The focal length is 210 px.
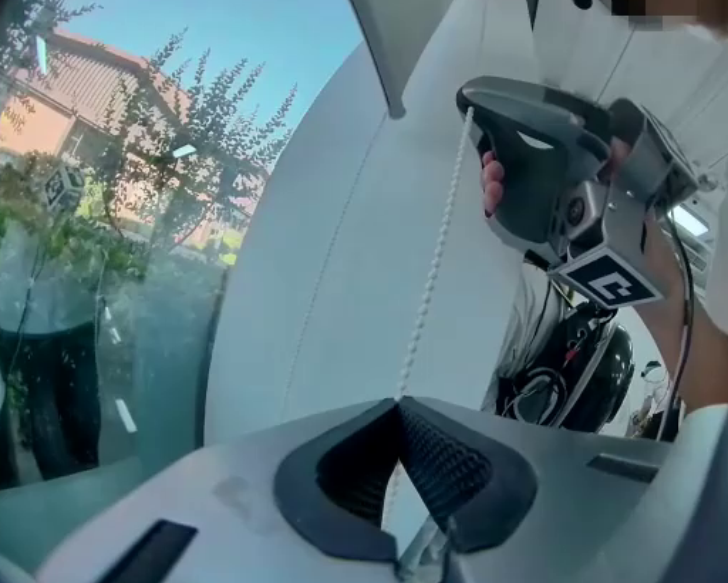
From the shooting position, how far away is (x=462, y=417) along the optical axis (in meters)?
0.073

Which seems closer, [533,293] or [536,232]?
[536,232]

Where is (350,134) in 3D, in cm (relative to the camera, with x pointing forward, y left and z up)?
(29.0, 2.6, 24.3)

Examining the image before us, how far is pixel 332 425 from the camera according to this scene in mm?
76

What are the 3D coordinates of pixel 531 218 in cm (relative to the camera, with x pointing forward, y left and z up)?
(11.7, -11.3, 5.1)

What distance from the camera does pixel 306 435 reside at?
0.069 meters

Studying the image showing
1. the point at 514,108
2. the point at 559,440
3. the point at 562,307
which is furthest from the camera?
the point at 562,307

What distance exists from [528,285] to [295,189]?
57.3 cm

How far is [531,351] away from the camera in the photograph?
0.448m

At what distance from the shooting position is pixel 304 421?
0.259 feet

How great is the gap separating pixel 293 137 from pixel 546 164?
1.210ft

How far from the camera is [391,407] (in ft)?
0.298

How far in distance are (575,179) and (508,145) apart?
5.3 cm

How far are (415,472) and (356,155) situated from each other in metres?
0.353

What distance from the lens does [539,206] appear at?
0.112 meters

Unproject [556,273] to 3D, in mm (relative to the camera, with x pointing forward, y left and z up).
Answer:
(115, -134, 13)

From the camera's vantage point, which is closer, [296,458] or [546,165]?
[296,458]

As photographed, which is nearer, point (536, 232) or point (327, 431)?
point (327, 431)

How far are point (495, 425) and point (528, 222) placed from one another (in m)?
0.130

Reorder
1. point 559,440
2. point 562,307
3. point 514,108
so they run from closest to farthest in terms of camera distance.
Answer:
point 559,440
point 514,108
point 562,307

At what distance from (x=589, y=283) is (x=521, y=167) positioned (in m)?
0.095

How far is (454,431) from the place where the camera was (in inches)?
2.55

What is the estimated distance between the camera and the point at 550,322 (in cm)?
44.1
